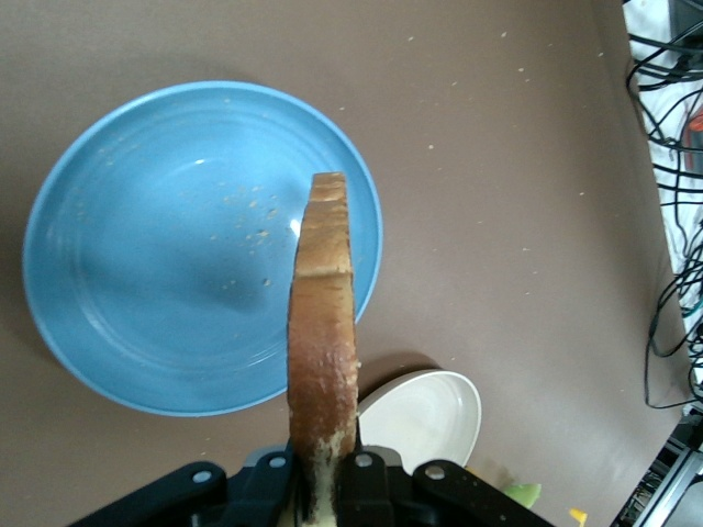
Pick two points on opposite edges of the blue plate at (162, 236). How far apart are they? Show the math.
Physical span ≈ 19.0 cm
Opposite edges: (71, 370), (329, 120)
Apparent span = √((329 − 71)² + (370 − 120)²) = 359 px
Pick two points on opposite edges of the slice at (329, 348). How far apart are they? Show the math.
Physical span ≈ 1.8 cm
Opposite edges: (289, 348), (355, 348)
Apparent span = 355 − 289 = 66 px
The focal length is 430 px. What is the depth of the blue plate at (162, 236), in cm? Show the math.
Distance from the camera = focal length × physical span / apparent span = 430 × 19.0 / 359 = 22.8 cm
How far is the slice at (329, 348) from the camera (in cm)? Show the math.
Distance from the camera = focal length × physical span / apparent span = 430 × 1.8 / 66 = 11.7 cm
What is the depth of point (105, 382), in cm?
23.0
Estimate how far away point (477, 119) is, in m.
0.343
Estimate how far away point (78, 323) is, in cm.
22.0
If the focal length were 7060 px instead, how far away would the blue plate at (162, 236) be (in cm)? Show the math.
Distance from the camera = focal length × physical span / apparent span = 7060 × 19.0 / 359 = 373.6 cm
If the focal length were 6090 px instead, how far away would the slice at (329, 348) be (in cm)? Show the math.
Distance from the camera = focal length × physical span / apparent span = 6090 × 1.8 / 66 = 166.1 cm
